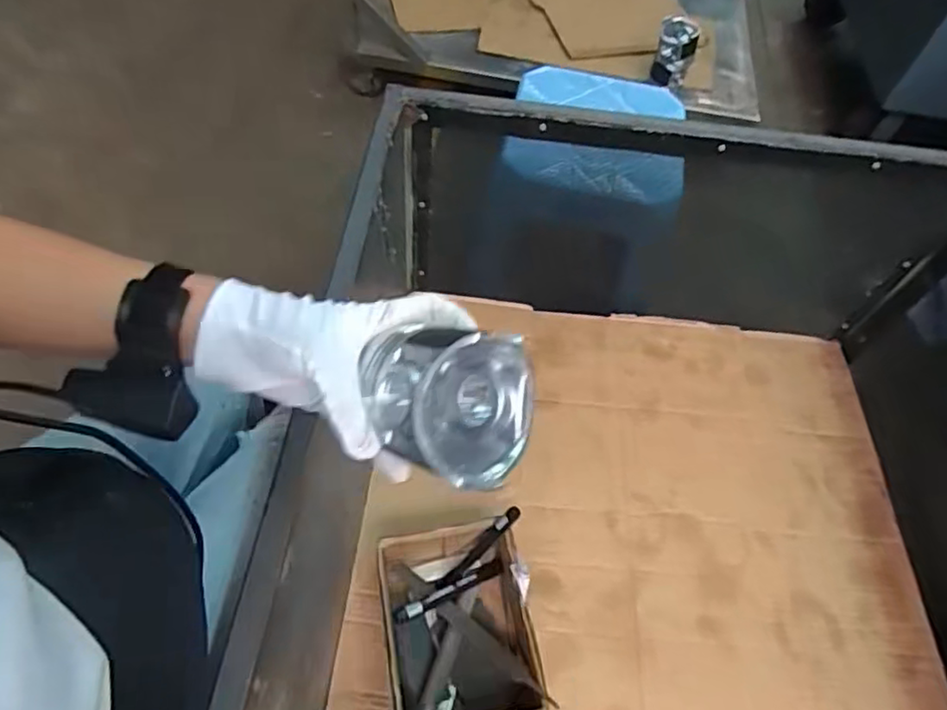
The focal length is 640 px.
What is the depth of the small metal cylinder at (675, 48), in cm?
144.9
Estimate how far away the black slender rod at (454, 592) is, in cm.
71.9
